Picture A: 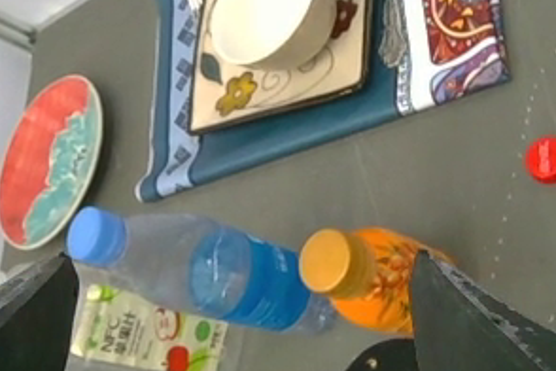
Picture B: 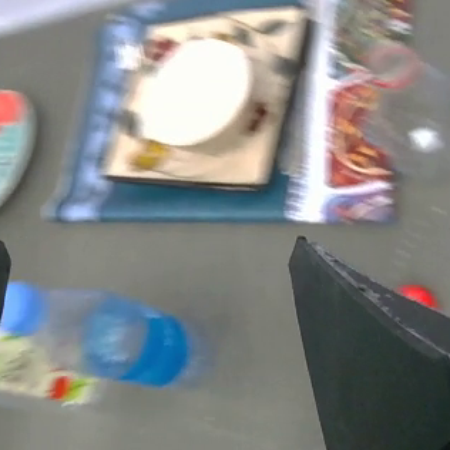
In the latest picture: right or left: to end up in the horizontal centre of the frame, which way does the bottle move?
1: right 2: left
1
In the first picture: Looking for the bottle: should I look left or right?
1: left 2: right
1
